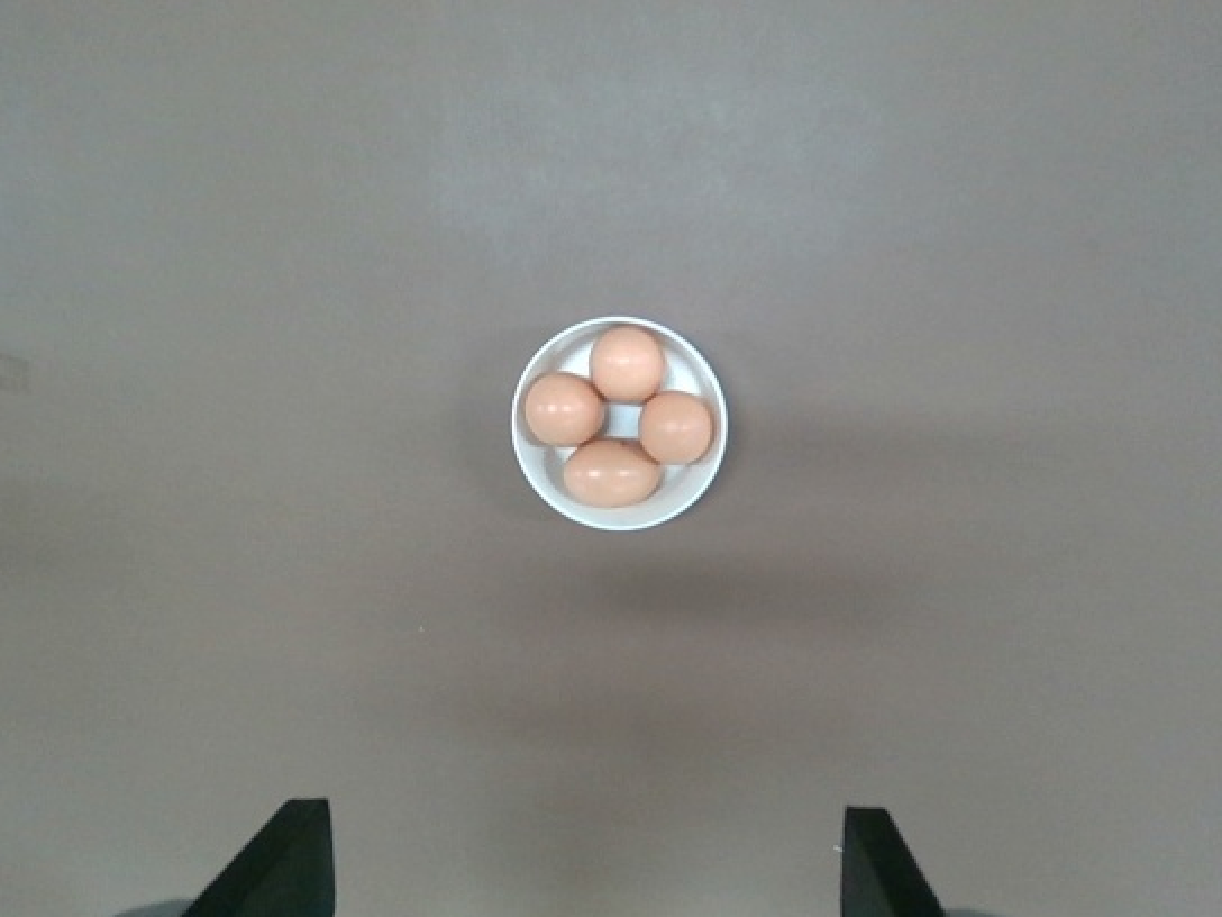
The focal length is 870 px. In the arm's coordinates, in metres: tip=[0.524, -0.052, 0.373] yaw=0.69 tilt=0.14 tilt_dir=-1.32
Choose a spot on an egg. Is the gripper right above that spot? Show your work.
Egg: pixel (630, 362)
Spot straight below the gripper: (664, 466)
Error right in the picture ≈ -0.017 m
Error up in the picture ≈ 0.059 m
Picture right, in the arm's axes = (cos(yaw), sin(yaw)) = (cos(0.69), sin(0.69)) = (0.771, 0.637)
Picture up, in the arm's axes = (-sin(yaw), cos(yaw)) = (-0.637, 0.771)
Move = error right × picture right + error up × picture up = -0.017 × (0.771, 0.637) + 0.059 × (-0.637, 0.771) = (-0.051, 0.035) m
Goal = tip + move = (0.524, -0.052) + (-0.051, 0.035) = (0.473, -0.017) m
Length of the move = √((-0.051)² + 0.035²) = 0.062 m
Lined up (within 0.02 m)? 0.062 ≥ 0.02, so no
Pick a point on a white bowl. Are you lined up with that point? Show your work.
White bowl: pixel (569, 351)
Spot straight below the gripper: (664, 466)
Error right in the picture ≈ -0.054 m
Error up in the picture ≈ 0.063 m
Picture right, in the arm's axes = (cos(yaw), sin(yaw)) = (cos(0.69), sin(0.69)) = (0.771, 0.637)
Picture up, in the arm's axes = (-sin(yaw), cos(yaw)) = (-0.637, 0.771)
Move = error right × picture right + error up × picture up = -0.054 × (0.771, 0.637) + 0.063 × (-0.637, 0.771) = (-0.082, 0.014) m
Goal = tip + move = (0.524, -0.052) + (-0.082, 0.014) = (0.442, -0.038) m
Length of the move = √((-0.082)² + 0.014²) = 0.083 m
Lined up (within 0.02 m)? 0.083 ≥ 0.02, so no
